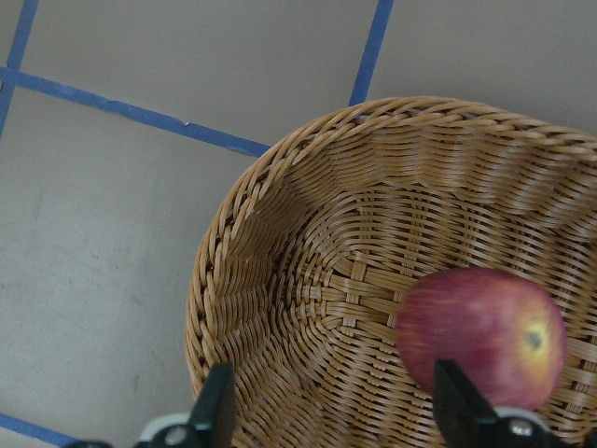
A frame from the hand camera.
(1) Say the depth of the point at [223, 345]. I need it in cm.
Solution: 24.1 cm
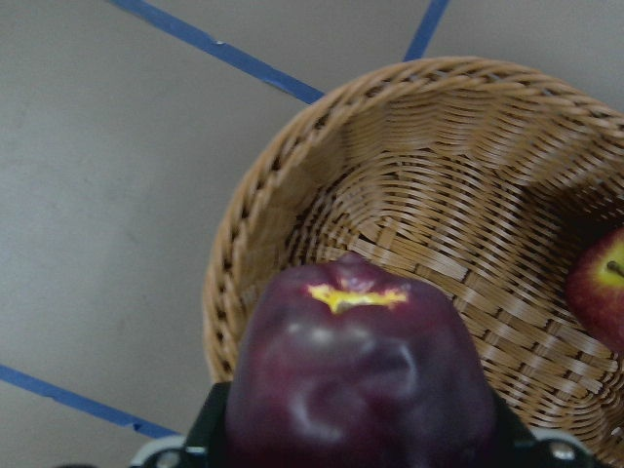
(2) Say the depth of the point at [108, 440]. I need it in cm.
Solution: 29.7 cm
